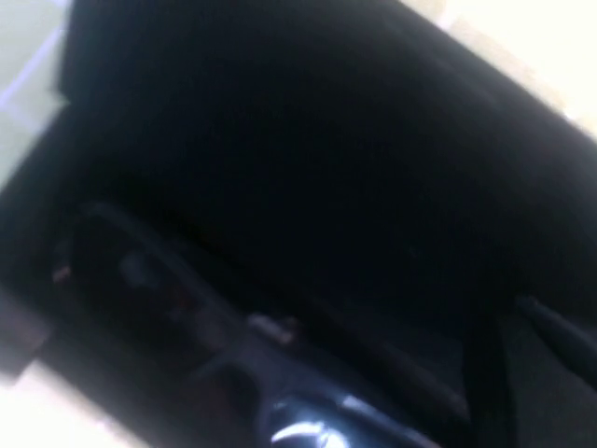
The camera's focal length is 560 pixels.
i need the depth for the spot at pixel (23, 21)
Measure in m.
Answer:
Around 0.189 m
